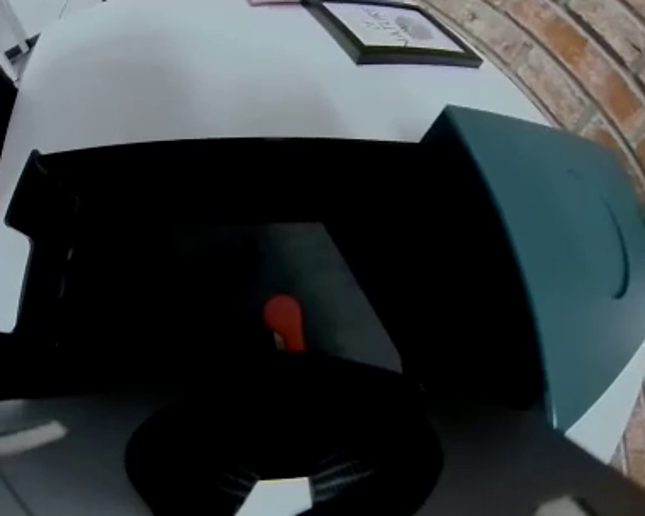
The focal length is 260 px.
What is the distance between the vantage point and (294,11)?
0.23 metres

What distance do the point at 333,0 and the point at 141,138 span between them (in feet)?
1.00

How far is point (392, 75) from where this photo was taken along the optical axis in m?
0.22

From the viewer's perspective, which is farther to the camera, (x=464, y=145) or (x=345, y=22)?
(x=345, y=22)

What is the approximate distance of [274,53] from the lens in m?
0.19

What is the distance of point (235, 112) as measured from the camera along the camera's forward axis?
164 millimetres

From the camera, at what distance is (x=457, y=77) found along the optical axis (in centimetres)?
24.7

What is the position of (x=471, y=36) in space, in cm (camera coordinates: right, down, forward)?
(25.1, -34.3, 29.6)

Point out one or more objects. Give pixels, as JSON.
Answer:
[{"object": "utility knife", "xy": [282, 319]}]

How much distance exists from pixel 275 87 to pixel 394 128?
0.341 ft

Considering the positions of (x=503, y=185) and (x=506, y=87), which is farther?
(x=506, y=87)

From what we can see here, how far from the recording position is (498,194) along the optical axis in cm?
9.5

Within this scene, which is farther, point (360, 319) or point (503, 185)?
point (360, 319)

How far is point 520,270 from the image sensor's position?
0.09 metres

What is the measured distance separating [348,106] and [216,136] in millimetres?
110

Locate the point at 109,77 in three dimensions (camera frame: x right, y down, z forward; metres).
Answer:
(-0.191, -0.162, 0.150)

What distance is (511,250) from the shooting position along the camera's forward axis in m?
0.09

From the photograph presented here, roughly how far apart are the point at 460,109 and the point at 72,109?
287 mm
